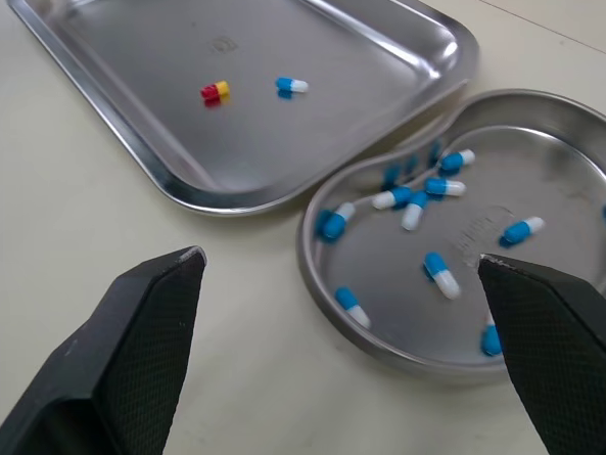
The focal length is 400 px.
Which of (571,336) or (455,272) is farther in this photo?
(455,272)

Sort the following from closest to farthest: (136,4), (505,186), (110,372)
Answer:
(110,372) < (505,186) < (136,4)

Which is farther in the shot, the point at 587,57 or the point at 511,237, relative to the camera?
the point at 587,57

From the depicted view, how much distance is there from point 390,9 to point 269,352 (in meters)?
0.24

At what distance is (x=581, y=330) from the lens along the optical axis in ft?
0.21

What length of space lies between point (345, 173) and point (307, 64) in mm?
124

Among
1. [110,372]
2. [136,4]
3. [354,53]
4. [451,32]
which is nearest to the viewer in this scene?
[110,372]

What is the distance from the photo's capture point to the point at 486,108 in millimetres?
216

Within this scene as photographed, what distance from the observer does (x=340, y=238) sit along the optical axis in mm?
191

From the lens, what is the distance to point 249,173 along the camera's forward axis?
22.2 cm

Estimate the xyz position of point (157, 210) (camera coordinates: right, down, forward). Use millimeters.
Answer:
(-77, -9, 212)

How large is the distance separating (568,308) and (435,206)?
0.14m

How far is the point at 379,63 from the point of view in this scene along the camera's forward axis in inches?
10.61

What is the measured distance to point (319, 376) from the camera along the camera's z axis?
0.16 meters

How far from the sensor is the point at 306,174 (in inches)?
7.44

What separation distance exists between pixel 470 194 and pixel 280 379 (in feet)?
0.43

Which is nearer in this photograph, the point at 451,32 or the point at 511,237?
the point at 511,237

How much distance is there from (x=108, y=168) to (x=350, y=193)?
141mm

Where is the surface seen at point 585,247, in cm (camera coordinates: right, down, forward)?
(13.4, 1.0, 18.3)

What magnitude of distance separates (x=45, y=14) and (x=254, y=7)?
158mm

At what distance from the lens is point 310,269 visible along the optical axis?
6.16 inches

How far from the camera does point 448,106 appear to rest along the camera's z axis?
230mm

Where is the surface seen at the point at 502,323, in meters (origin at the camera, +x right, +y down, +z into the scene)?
(0.046, 0.022, 0.090)
